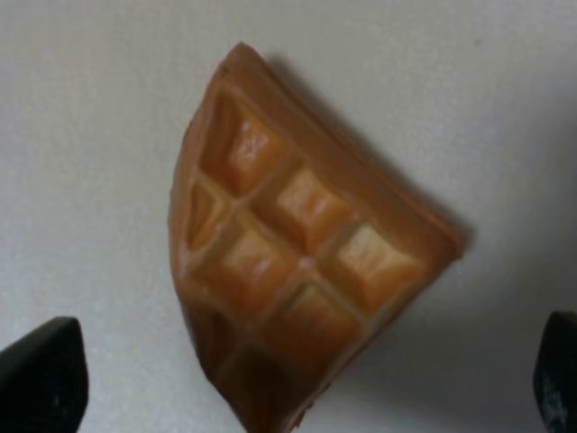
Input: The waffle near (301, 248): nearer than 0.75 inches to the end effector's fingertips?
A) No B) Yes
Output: A
